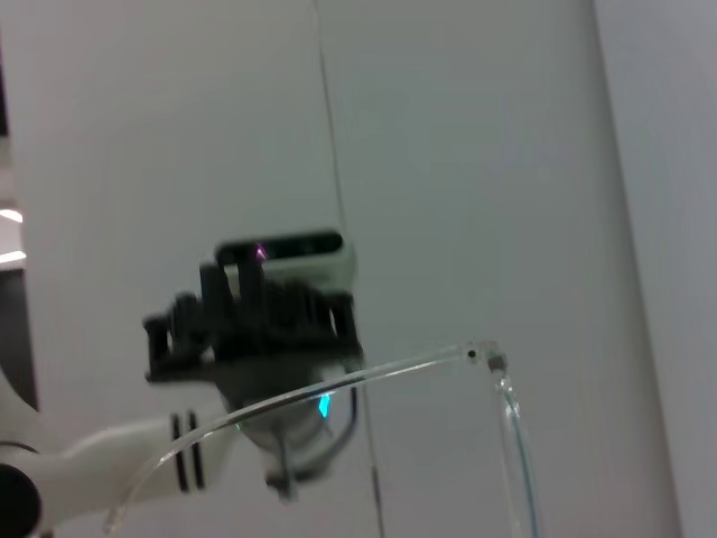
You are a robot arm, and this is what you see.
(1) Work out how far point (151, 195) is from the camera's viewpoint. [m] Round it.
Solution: approximately 0.84 m
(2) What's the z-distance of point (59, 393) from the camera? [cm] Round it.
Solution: approximately 81 cm
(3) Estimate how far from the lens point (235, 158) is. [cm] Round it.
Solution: approximately 85 cm
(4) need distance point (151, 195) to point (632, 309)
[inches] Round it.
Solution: approximately 25 in
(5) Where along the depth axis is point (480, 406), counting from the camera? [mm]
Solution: approximately 862 mm
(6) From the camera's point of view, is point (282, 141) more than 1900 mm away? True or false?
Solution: false
